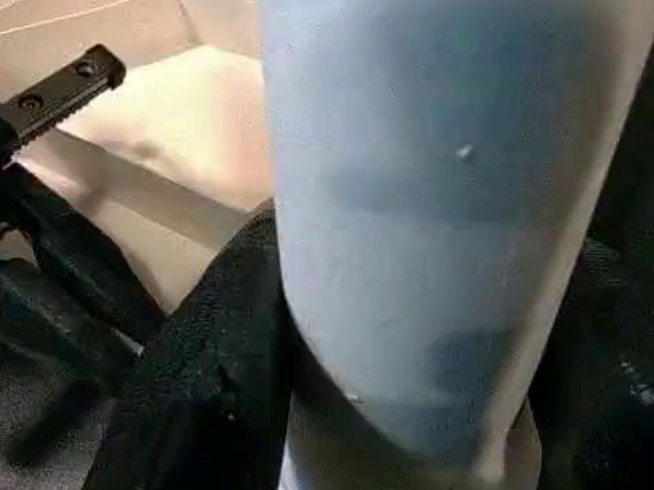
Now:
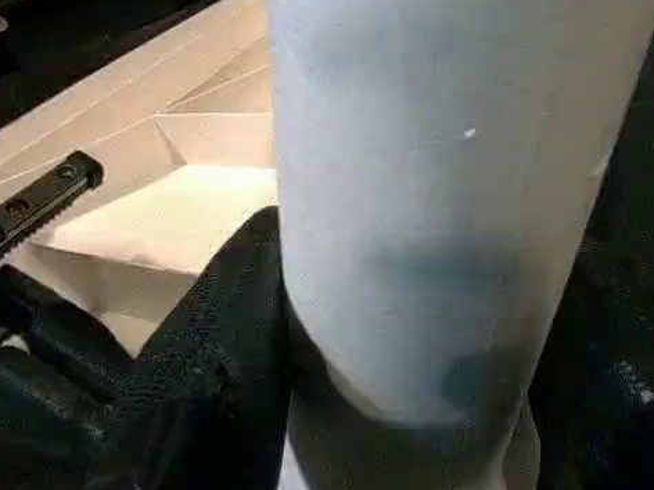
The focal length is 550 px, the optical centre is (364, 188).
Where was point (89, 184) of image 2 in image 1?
[110, 84]
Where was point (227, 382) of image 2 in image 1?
on the gripper
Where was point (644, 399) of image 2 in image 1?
on the gripper
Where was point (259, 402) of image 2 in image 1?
on the gripper
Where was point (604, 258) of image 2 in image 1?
on the gripper
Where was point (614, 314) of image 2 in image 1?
on the gripper
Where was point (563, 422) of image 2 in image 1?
on the gripper
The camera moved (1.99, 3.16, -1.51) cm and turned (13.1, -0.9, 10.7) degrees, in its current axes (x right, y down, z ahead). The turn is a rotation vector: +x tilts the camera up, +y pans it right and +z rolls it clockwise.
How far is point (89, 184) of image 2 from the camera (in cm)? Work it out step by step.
Same point in image 1: (110, 84)
Lens distortion: small
Without the rotation = (110, 84) rotated by (-13.1, 0.9, -10.7) degrees = (119, 258)
Parallax in y = 258 - 184 = 74 px
Pixels from centre = 258 - 188 = 70 px
Depth = (focal length * move down - pixels from centre * move ahead) / parallax = (550 * 3.16 - 70 * (-1.51)) / 74 = (1738 - (-105.7)) / 74 = 1843.7 / 74 = 24.9 cm
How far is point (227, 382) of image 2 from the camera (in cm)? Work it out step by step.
Same point in image 1: it moves with the camera, so can't triangulate
Estimated depth: about 6.6 cm
